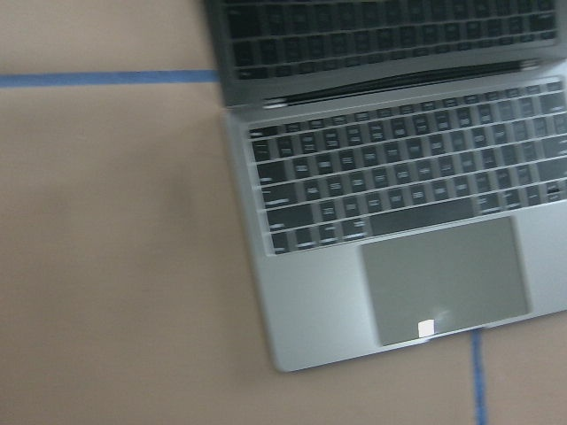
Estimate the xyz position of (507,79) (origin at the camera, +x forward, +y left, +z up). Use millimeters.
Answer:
(344, -187, 114)

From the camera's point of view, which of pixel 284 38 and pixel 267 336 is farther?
pixel 267 336

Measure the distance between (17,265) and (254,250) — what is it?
17.4 cm

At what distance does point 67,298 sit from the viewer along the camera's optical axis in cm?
30.5

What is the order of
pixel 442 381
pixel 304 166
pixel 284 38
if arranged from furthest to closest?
pixel 442 381, pixel 304 166, pixel 284 38

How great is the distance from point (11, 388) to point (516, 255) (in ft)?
1.33

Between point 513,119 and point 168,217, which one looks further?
point 513,119

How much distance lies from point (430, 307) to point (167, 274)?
0.21 metres

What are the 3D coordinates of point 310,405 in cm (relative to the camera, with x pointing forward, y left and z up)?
(32.9, -2.1, -15.3)

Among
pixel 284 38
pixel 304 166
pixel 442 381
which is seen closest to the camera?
pixel 284 38

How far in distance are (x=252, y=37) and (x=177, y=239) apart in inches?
6.21

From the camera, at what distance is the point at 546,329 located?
0.35 metres

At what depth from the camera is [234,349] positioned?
1.044 ft

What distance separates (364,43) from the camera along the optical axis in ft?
1.02

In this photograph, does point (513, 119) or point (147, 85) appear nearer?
point (147, 85)

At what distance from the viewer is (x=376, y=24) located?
309mm

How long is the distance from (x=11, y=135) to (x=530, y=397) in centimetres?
46.7

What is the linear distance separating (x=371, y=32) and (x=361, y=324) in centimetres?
22.6

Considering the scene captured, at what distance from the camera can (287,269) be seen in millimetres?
322

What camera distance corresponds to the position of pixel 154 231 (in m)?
0.31

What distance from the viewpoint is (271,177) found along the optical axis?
1.045ft

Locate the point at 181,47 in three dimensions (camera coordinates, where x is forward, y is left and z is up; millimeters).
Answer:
(314, 78, 128)

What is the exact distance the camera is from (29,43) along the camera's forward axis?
30.0 centimetres
